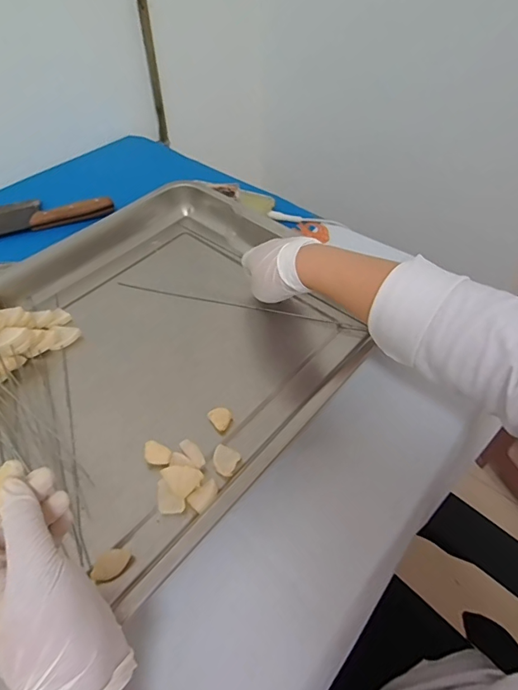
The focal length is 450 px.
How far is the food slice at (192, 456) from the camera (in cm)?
41.8
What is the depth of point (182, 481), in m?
0.40
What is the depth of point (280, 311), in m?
0.56
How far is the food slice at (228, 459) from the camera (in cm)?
41.9
